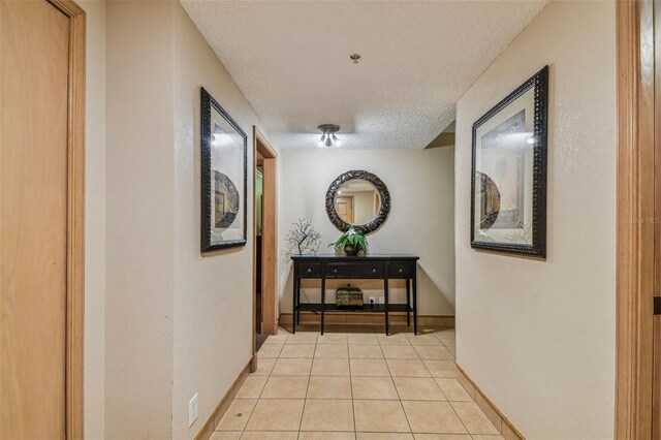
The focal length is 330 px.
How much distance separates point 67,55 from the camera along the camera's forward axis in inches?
49.6

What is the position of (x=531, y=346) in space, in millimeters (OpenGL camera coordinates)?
(964, -607, -1571)

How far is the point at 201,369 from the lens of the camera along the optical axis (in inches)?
68.1

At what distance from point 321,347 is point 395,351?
0.72 meters

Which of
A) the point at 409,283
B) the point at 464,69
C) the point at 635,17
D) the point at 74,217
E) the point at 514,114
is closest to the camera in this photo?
the point at 635,17

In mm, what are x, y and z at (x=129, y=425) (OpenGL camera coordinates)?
(-864, -881, -1408)

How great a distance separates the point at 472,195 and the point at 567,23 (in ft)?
3.69

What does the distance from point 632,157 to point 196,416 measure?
2.12 metres

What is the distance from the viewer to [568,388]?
4.35ft

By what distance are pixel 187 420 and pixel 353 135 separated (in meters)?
2.82

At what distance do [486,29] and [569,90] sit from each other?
570 mm

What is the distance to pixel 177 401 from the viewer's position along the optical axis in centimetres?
146

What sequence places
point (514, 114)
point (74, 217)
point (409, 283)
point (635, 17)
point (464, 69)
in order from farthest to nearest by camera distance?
1. point (409, 283)
2. point (464, 69)
3. point (514, 114)
4. point (74, 217)
5. point (635, 17)

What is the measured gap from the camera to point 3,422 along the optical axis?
1.03 meters

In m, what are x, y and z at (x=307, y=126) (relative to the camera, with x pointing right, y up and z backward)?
(-0.23, 0.91, -3.18)

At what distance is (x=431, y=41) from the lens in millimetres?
1750

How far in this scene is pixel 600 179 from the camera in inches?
46.1

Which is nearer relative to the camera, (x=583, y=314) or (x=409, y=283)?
(x=583, y=314)

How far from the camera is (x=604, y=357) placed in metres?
1.15

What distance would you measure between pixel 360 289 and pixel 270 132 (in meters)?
2.14

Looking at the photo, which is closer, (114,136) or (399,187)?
(114,136)

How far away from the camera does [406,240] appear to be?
4.09m

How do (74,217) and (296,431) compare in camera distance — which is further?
(296,431)
